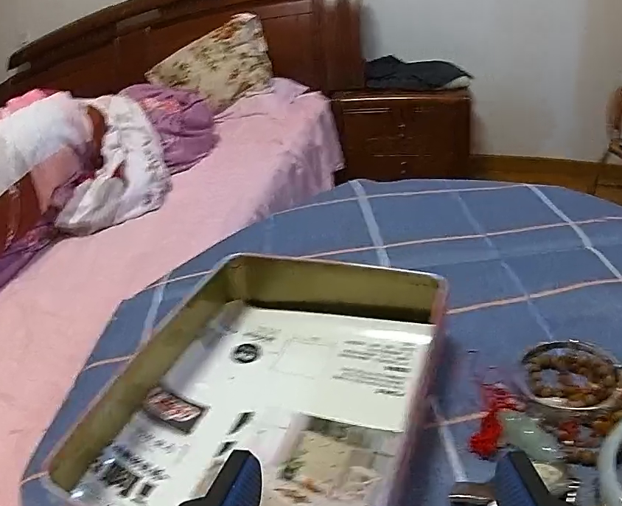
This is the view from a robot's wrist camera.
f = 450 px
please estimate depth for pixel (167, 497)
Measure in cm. It's about 19.3 cm away.
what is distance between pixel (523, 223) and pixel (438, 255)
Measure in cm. ~10.0 cm
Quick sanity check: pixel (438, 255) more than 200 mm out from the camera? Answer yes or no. Yes
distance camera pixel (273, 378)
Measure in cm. Looks like 26.0 cm.
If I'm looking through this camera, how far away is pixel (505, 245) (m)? 0.353 m or so.
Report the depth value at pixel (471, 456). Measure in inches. The depth is 7.8 in.
